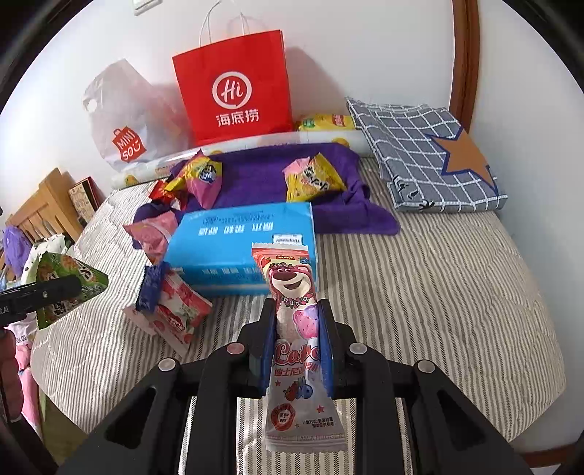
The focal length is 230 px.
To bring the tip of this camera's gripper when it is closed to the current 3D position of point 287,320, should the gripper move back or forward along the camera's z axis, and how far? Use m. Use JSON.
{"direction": "back", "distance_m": 0.024}

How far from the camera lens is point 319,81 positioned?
0.435 m

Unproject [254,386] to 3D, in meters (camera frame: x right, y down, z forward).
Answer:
(-0.014, 0.046, 0.064)

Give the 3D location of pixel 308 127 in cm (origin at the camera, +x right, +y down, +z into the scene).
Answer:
(2.6, -26.3, 44.1)

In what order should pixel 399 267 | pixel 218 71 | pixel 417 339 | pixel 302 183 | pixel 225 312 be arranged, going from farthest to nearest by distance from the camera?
pixel 218 71
pixel 302 183
pixel 399 267
pixel 225 312
pixel 417 339

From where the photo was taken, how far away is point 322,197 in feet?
1.003

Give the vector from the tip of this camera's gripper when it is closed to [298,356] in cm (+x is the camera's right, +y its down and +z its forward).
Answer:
(0.0, 1.4, -3.3)

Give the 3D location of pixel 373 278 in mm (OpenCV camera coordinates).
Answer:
(84, 33, 235)

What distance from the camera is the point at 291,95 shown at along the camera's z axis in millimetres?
465

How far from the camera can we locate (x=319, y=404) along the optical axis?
0.081 meters

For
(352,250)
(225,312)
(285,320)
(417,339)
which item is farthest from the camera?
(352,250)

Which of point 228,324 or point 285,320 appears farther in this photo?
point 228,324

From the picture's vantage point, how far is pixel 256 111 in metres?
0.396

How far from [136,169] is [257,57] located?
37.2cm

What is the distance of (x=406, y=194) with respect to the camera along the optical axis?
0.916ft

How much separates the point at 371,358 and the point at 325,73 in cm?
57.9

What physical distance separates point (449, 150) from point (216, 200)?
0.457 m

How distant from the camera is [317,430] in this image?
71 millimetres

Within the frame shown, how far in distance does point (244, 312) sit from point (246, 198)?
0.634ft

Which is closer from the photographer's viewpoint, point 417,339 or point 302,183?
point 417,339

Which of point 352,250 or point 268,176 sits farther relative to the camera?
point 268,176

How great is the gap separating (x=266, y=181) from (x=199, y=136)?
235 millimetres

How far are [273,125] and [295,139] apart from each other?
0.071m

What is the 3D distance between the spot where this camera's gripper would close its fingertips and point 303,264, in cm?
2.8

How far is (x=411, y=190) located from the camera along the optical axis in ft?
0.924

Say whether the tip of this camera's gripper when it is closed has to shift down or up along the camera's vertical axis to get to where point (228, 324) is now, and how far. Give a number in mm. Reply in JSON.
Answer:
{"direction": "down", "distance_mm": 40}

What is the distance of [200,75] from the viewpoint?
32.3 centimetres
